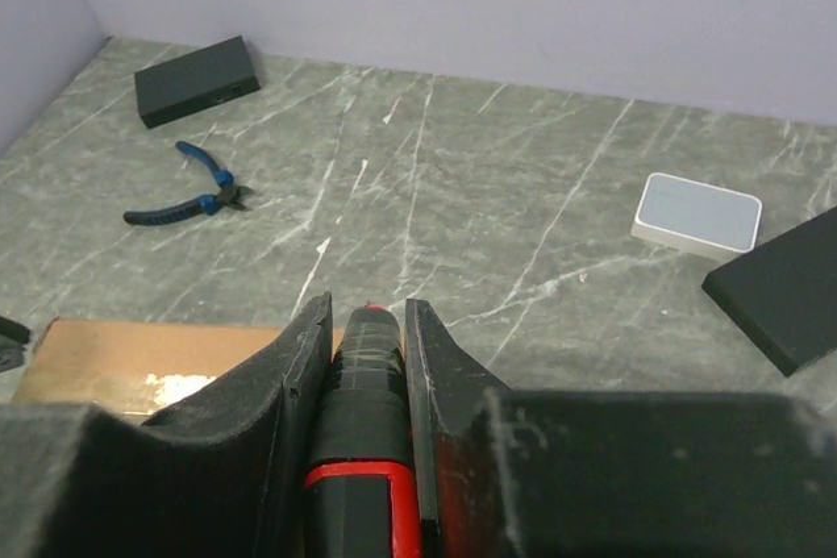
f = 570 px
(1) Thinking about the black block at x=186, y=84, would the red-and-black utility knife at x=359, y=484 need to go farther away from the camera or closer to the camera to end up in the same spot?
Solution: Farther.
(2) Using the black block at x=186, y=84 as the anchor, say whether the red-and-black utility knife at x=359, y=484 is right or left of it in the image.
Solution: Right.
(3) in the photo, does the black block at x=186, y=84 have to go down or up to get to the red-and-black utility knife at x=359, y=484?
Solution: Down.
